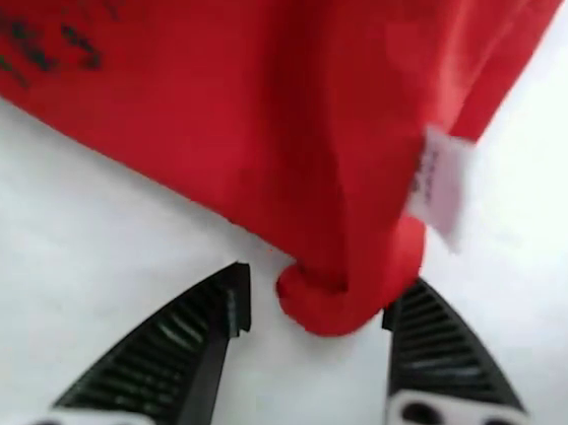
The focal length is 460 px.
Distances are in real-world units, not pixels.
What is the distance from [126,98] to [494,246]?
0.115 meters

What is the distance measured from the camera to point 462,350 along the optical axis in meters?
0.091

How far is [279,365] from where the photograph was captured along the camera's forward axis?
0.142 metres

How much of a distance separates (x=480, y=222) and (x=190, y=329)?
87mm

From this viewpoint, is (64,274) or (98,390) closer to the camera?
(98,390)

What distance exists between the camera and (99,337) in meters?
0.140

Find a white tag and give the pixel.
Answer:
(440, 185)

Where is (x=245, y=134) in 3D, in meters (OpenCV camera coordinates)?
(-0.011, -0.022, 0.131)

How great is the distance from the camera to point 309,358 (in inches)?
5.56

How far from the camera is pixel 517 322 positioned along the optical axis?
0.456 ft

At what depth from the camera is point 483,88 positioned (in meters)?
0.129

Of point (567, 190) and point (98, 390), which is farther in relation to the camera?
point (567, 190)

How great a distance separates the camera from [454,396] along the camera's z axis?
0.079m

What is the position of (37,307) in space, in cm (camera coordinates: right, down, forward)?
(-7.5, 2.9, 13.9)

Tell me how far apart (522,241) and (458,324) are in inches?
1.98

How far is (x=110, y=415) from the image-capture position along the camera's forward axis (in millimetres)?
74

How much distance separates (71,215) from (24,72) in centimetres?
4.3

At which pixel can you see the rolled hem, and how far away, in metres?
(338, 301), 0.122 metres

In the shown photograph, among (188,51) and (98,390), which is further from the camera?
(188,51)
